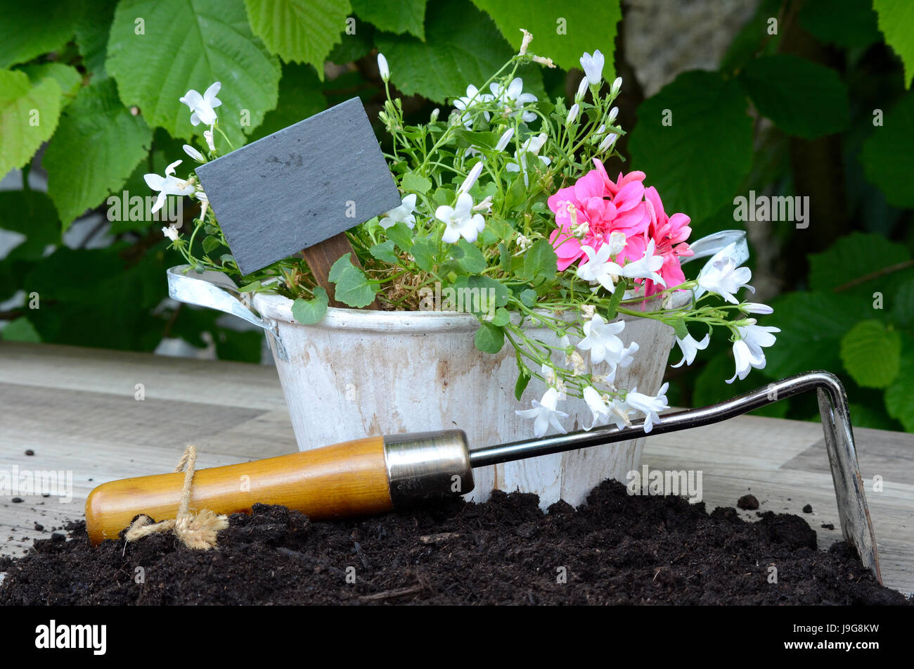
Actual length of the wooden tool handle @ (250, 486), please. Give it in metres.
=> 0.12 metres, roughly.
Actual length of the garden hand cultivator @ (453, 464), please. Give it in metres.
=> 0.31 metres, roughly.
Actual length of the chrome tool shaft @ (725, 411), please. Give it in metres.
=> 0.15 metres, roughly.
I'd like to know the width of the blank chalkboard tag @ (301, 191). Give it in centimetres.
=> Best guess: 7 centimetres.
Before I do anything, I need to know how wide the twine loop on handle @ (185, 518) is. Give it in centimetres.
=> Looks like 3 centimetres.
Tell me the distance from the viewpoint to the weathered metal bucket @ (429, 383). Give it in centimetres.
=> That's 54 centimetres.
